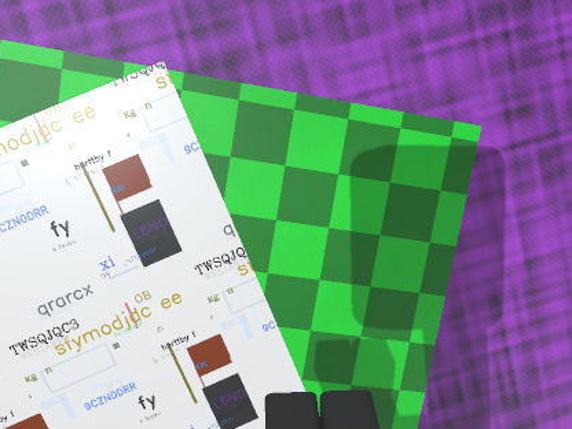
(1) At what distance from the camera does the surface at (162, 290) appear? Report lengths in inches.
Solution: 8.2 inches
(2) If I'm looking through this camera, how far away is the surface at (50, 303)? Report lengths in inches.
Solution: 8.0 inches
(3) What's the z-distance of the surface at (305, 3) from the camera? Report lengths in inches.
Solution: 8.0 inches
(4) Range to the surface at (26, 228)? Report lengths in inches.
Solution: 7.8 inches
